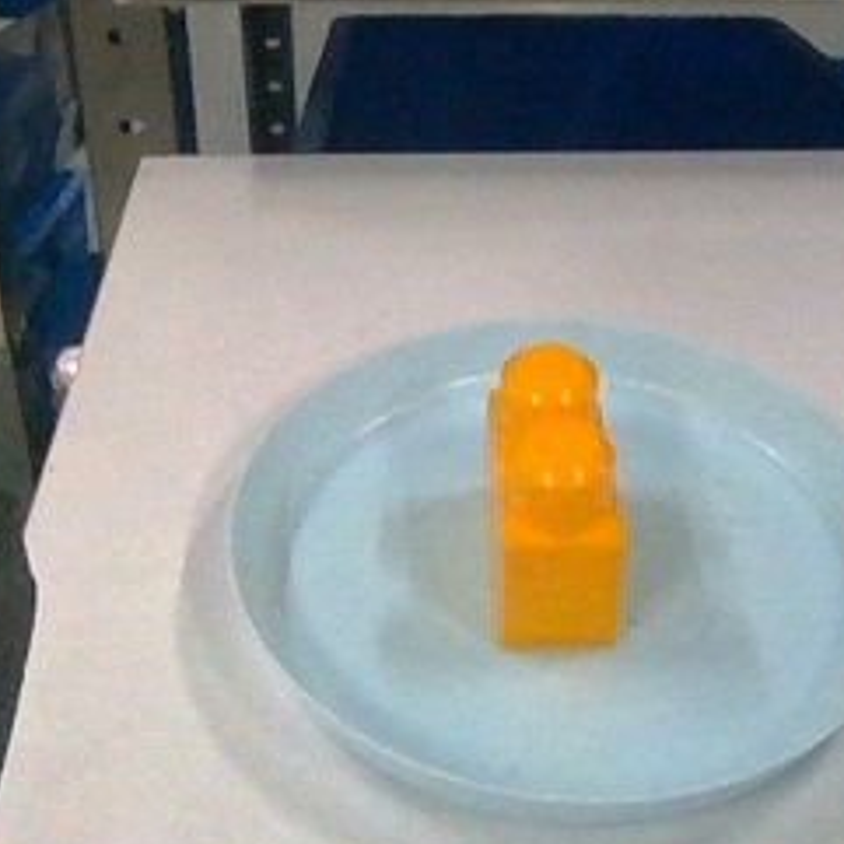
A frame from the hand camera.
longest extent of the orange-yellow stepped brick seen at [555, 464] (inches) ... 3.0
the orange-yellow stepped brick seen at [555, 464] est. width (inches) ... 1.1
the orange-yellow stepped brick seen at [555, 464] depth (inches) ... 13.3
